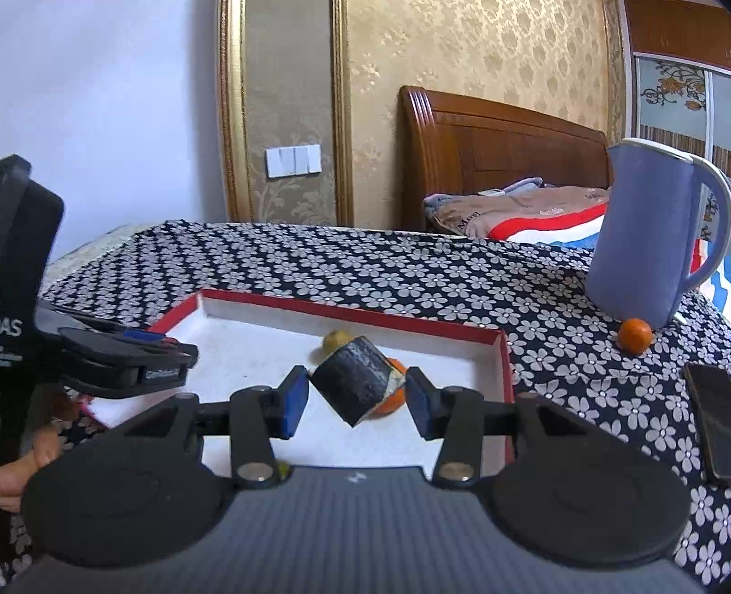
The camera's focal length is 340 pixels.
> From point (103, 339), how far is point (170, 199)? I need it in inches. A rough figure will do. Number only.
39
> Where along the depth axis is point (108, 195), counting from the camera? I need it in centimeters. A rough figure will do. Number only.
79
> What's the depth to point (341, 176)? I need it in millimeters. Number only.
1091
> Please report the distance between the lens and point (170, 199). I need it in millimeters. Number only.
927
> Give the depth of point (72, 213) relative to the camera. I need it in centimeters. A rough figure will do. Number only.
72
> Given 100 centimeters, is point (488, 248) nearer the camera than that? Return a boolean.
True
